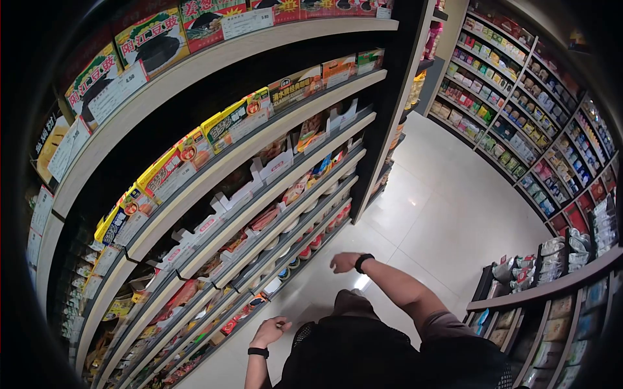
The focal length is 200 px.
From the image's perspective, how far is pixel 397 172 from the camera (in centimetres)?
215.2

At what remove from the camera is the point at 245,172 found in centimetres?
47.9

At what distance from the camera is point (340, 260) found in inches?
25.01

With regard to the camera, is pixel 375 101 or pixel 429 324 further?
pixel 375 101

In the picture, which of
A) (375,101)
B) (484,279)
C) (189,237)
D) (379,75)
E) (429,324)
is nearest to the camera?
(429,324)

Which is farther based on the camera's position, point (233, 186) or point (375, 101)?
point (375, 101)

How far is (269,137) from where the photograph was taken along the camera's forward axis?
390mm

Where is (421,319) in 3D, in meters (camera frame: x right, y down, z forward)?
(0.182, 0.230, 0.311)

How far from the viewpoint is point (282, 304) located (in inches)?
52.31

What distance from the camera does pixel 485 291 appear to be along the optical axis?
1289 millimetres

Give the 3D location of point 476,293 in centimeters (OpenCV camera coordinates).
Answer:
(140.9, 87.1, 136.8)

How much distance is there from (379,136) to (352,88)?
37.8 cm

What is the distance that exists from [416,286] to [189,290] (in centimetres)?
66.0

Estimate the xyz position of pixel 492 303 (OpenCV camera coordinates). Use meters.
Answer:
(1.365, 0.845, 1.082)

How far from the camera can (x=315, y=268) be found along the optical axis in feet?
4.850

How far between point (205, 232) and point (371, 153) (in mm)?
807

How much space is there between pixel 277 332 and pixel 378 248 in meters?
1.200

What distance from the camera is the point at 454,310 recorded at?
1.329 metres

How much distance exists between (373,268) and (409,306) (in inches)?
6.33

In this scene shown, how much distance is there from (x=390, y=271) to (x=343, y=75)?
0.548 m

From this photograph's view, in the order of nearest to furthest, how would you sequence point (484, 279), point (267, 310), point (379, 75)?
point (379, 75) < point (267, 310) < point (484, 279)

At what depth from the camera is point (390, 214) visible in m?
1.767
